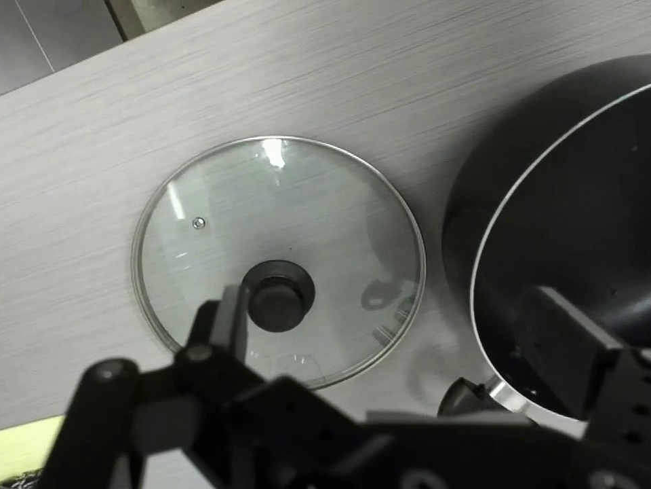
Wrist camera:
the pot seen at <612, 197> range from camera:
40.7 centimeters
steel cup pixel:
Not found
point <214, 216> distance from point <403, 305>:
18.2 centimeters
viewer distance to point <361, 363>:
47.1 centimeters
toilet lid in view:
No
